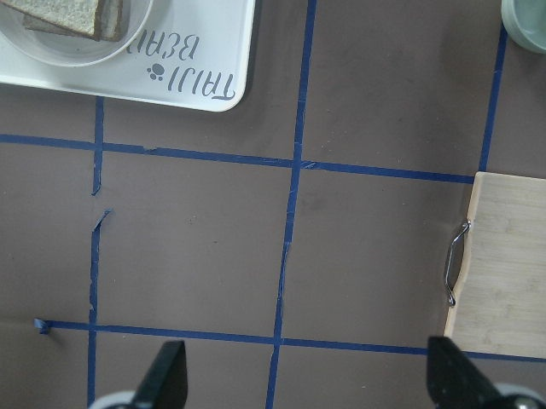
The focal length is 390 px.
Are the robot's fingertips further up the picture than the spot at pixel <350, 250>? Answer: nope
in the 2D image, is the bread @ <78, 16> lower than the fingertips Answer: nope
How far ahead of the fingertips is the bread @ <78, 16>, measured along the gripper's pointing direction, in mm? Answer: approximately 291 mm
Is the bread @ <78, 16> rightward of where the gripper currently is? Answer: nope
